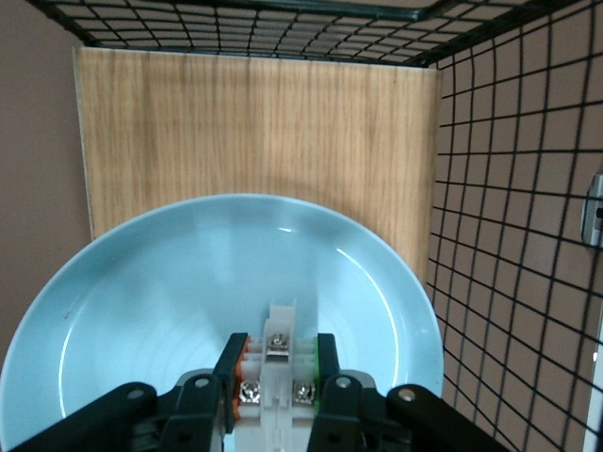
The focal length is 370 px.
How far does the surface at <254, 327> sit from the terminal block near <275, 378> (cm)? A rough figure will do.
That's roughly 4 cm.
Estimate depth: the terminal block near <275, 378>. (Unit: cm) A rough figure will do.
About 12 cm.
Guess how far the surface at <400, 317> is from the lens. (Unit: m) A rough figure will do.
0.17 m, roughly.
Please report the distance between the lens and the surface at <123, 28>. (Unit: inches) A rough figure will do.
I'd estimate 6 in.
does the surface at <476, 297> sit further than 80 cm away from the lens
no
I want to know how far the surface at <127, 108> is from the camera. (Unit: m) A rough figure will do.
Somewhere near 0.14 m.
